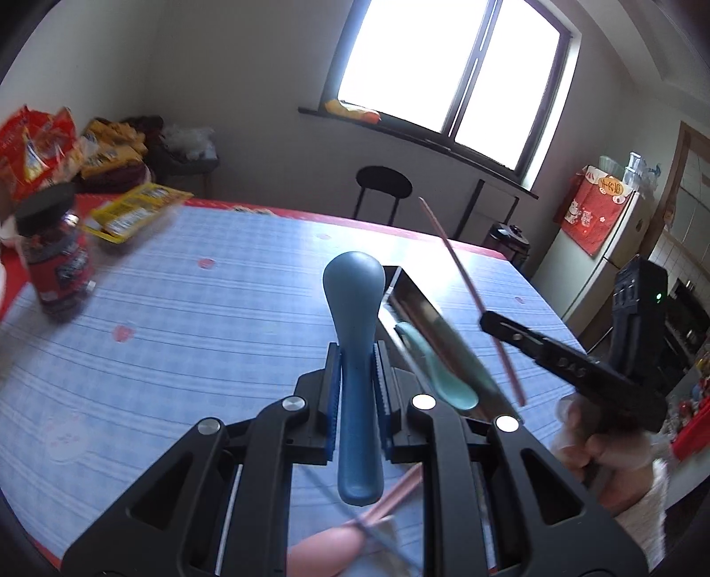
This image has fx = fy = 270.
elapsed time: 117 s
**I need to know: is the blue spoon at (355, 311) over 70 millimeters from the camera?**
Yep.

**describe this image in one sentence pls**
A black gripper holds a blue spoon over a table with a blue and white checked cloth, with an open box holding a teal spoon, a second gripper held by a hand on the right, and a window and fridge in the background.

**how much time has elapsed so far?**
117 s

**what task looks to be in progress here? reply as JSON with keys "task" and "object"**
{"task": "handling utensils around an open box on the table, possibly sorting or packing them", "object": "blue spoon"}

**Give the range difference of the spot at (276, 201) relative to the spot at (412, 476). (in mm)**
1031

